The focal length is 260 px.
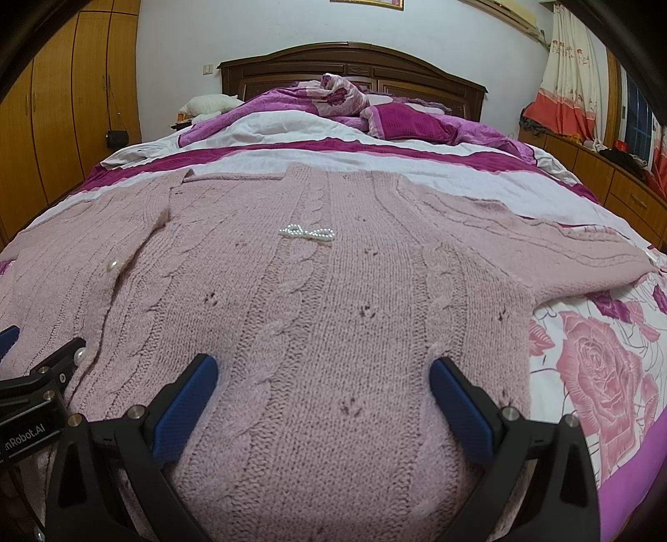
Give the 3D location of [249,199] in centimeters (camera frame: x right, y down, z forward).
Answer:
(-6.6, -7.6, 21.6)

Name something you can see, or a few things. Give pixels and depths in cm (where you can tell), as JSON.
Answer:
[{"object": "little pearl bow", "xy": [307, 233], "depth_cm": 15.8}, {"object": "dark wood headboard", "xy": [354, 62]}, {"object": "bed", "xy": [604, 354]}]

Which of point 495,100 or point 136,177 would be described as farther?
point 495,100

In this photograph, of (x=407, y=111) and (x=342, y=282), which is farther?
(x=407, y=111)

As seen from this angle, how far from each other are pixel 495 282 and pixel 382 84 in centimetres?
192.4

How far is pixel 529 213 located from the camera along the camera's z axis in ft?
0.788

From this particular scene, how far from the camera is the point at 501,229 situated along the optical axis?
0.187m

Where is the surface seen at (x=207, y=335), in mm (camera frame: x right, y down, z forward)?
(-50, 22, 103)

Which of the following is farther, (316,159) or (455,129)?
(455,129)

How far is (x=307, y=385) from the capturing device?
3.50 inches

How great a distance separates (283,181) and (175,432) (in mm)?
252

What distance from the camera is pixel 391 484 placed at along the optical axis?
61 millimetres

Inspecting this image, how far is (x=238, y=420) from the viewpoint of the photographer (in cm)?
7.7

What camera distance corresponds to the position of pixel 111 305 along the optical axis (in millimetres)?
109

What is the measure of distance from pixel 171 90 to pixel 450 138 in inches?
88.36

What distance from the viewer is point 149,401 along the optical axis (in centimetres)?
7.7

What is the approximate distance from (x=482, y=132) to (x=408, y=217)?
2.181 ft

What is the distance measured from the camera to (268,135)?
0.550 metres
